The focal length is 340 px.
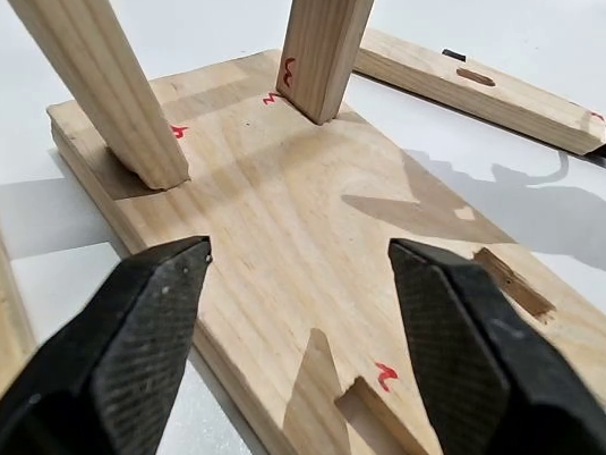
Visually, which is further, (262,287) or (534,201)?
(534,201)

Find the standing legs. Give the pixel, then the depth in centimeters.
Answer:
(331, 23), 15.9 centimeters

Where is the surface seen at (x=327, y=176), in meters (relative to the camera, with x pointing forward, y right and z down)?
(0.166, 0.012, -0.025)

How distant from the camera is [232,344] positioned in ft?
0.362

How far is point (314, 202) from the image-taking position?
154 mm

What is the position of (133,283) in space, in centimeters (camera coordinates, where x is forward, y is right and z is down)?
(6.5, -3.3, 1.1)

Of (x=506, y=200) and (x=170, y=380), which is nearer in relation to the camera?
(x=170, y=380)

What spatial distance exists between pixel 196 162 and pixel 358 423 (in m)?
0.121

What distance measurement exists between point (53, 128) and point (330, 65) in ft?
0.428

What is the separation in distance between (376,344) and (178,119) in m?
0.135

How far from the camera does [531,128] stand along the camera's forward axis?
26.1 cm

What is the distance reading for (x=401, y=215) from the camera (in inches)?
6.35

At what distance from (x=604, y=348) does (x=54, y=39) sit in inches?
8.39

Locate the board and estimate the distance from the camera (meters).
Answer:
(281, 217), 0.145 meters

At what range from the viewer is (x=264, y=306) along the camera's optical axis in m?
0.120

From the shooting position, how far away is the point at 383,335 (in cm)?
12.3

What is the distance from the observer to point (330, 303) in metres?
0.126

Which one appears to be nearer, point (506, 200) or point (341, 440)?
point (341, 440)

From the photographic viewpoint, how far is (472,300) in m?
0.061
